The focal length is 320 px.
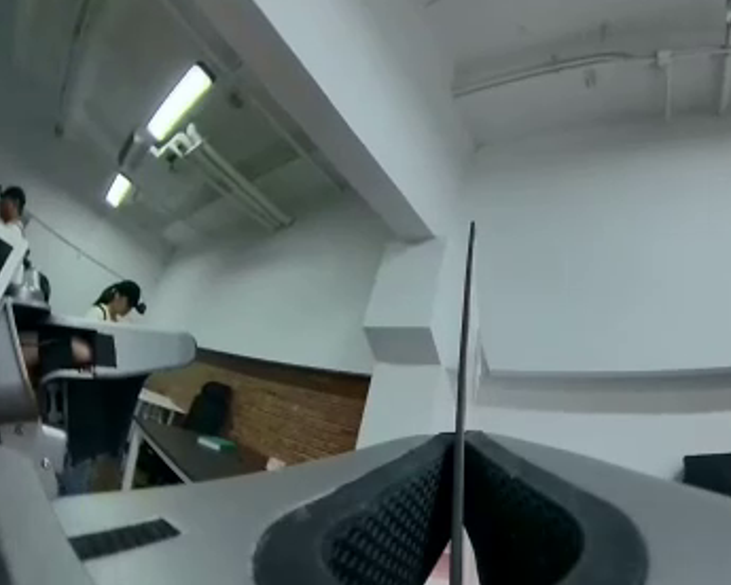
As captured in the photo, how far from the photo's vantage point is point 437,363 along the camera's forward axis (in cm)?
149.9

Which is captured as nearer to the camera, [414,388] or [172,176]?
[414,388]

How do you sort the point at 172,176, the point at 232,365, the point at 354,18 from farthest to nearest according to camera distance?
the point at 172,176
the point at 232,365
the point at 354,18

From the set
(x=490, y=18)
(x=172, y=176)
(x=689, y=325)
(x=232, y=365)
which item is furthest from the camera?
(x=172, y=176)

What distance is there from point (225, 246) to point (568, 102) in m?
4.271

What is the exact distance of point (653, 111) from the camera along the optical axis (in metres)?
1.284

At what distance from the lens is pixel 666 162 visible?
1152 millimetres

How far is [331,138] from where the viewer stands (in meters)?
1.302

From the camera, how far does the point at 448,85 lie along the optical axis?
1.896 metres

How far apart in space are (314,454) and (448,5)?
299.0cm

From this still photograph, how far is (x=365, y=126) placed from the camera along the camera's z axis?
1.276m

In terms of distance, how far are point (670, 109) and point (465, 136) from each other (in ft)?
4.620

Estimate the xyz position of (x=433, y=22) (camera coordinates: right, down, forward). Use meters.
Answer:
(0.337, -1.785, 1.688)

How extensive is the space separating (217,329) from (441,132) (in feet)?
9.397

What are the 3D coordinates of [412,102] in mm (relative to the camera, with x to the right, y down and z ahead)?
(206, -1019, 1552)

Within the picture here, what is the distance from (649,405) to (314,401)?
77.62 inches

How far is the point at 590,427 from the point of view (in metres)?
1.067

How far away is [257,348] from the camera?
269.3 cm

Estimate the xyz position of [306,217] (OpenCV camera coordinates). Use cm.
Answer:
(-62.0, -75.8, 330.6)

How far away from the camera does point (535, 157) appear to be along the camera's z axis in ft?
5.810

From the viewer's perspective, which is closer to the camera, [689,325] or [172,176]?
[689,325]

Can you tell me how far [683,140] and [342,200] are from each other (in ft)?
9.068
